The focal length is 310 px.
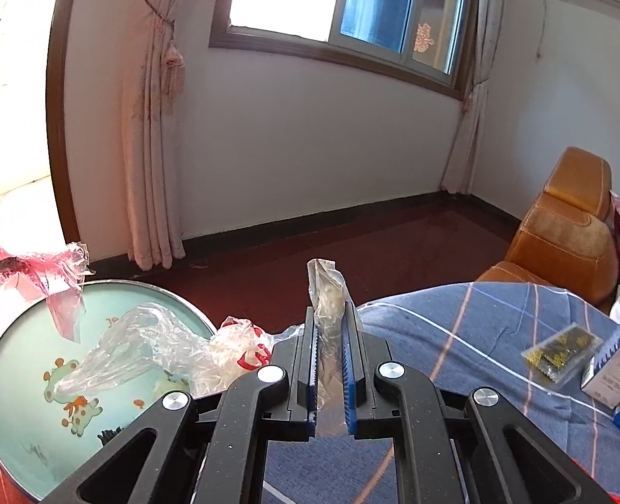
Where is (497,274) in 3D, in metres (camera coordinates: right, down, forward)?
(0.551, 0.073, 0.790)

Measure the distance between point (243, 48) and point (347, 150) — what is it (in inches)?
30.00

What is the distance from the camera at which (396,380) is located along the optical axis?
73 millimetres

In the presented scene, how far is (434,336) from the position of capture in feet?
0.781

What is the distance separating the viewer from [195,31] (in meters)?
0.777

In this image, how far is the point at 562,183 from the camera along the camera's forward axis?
907 millimetres

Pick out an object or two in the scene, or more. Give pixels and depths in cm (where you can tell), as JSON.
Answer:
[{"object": "basin", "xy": [29, 433]}, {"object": "clear plastic bag", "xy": [149, 348]}, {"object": "small dark snack packet", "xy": [560, 351], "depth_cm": 22.0}, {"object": "blue checked cloth", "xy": [468, 348], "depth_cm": 23.0}, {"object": "red wrapper", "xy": [24, 273]}, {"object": "orange leather sofa", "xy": [567, 219], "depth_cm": 76.9}]

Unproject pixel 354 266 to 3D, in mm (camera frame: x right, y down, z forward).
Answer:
(213, 70, 1470)

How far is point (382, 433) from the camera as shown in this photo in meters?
0.066

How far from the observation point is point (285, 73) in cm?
107.9

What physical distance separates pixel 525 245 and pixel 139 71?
1316 millimetres

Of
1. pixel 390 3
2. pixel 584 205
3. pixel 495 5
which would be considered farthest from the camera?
pixel 495 5

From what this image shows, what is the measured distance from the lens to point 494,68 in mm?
1798

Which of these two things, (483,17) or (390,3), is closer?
(390,3)

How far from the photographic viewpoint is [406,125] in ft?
5.528

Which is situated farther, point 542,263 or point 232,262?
point 232,262

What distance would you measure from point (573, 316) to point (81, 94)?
123.7cm

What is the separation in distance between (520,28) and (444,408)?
2.815 metres
